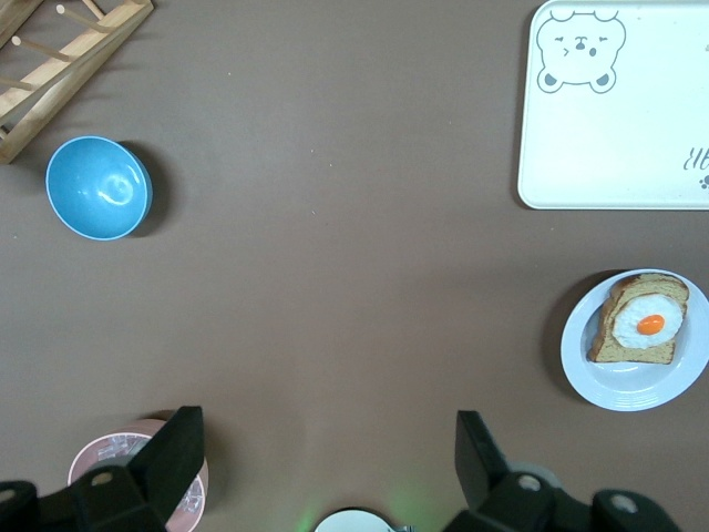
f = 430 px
Input: Suppose another picture is butted against this photo's left edge. Is the plate at (624, 387) nearer that shared border than the opposite edge?
A: yes
B: no
Output: B
Input: Which half, bottom or top, does the plate at (624, 387) occupy after the frame is given a three-quarter turn clockwise?
A: bottom
B: top
Output: B
